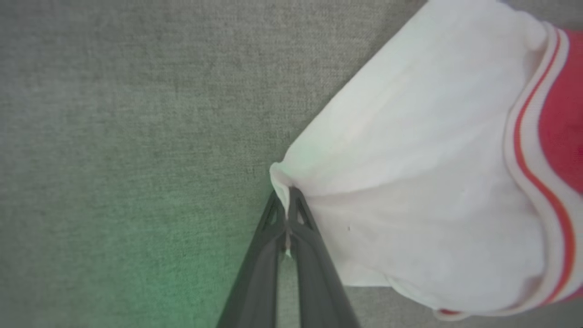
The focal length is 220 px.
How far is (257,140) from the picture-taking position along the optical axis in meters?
0.09

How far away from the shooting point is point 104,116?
0.08 m

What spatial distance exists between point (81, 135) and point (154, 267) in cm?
5.8

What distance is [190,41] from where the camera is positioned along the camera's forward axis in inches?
3.21

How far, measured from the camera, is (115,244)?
0.282ft

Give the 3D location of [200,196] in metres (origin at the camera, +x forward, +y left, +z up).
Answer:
(0.089, 0.037, -0.009)

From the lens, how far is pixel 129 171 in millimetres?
83

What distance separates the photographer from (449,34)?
0.10 m

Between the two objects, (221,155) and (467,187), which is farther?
(467,187)

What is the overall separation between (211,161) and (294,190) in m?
0.04

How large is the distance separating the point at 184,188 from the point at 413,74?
4.37 inches

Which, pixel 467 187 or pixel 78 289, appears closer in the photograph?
pixel 78 289

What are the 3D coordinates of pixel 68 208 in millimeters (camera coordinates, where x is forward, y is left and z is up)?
(81, 85, -13)

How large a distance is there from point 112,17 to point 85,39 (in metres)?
0.01

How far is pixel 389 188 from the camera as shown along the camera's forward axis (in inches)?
4.24

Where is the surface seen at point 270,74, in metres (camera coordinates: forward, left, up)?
(0.088, 0.008, 0.040)

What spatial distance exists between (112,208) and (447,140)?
153 millimetres

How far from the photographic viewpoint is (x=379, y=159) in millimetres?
102

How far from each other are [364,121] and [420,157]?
0.04 metres

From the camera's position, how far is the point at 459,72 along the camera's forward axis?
0.342ft

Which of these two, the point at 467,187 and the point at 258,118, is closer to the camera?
the point at 258,118
